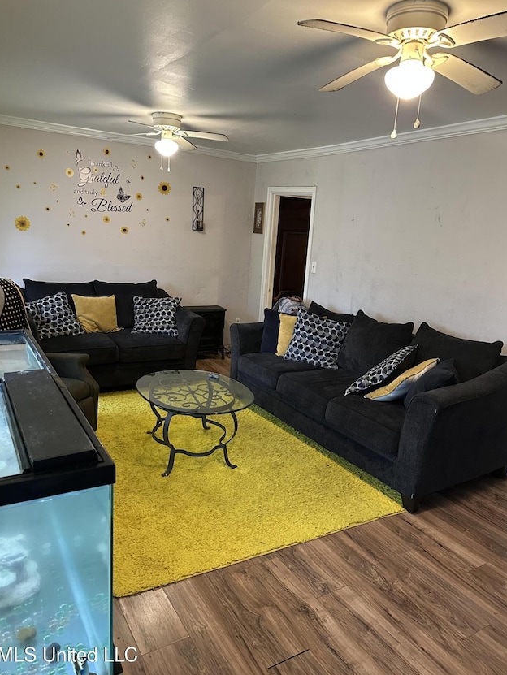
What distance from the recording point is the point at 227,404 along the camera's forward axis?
3.14m

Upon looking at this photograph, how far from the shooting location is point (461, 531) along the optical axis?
272 cm

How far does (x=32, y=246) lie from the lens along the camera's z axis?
4.87 m

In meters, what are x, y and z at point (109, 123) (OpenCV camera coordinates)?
(-1.29, -1.92, 4.40)

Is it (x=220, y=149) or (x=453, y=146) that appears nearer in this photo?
(x=453, y=146)

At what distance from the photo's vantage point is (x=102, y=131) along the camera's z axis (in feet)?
15.9

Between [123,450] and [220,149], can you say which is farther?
[220,149]

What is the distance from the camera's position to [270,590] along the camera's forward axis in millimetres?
2183

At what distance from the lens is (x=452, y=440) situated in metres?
2.81

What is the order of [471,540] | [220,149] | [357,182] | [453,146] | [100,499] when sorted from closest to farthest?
[100,499]
[471,540]
[453,146]
[357,182]
[220,149]

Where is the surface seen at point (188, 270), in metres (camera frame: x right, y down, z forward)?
(-0.76, -0.79, 5.80)

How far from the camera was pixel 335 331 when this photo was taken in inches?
168

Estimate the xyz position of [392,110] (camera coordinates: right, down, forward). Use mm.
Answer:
(923, -1515, 3268)

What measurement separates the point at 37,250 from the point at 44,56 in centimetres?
252

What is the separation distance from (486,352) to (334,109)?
1.94 meters

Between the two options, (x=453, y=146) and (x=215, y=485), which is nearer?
(x=215, y=485)

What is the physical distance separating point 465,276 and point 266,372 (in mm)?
1693

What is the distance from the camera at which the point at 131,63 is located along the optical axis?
2678mm

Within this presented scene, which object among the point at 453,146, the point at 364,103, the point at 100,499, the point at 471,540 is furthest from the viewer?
the point at 453,146

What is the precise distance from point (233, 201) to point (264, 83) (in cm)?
311

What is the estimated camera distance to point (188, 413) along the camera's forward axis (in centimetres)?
296

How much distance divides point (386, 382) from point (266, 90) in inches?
79.7

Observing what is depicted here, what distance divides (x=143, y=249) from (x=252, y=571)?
3.99 m
